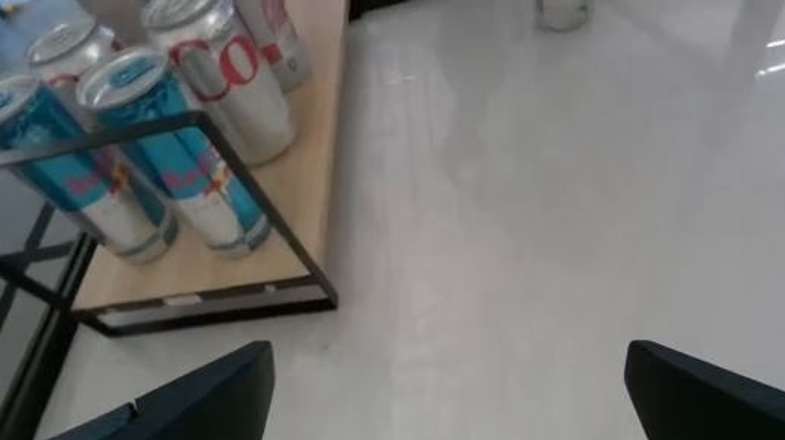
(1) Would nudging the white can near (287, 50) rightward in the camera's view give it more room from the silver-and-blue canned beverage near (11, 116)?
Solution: yes
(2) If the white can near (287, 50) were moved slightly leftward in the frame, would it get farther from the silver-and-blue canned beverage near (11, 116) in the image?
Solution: no
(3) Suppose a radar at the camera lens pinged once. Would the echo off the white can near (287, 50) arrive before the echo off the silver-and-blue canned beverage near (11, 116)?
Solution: no
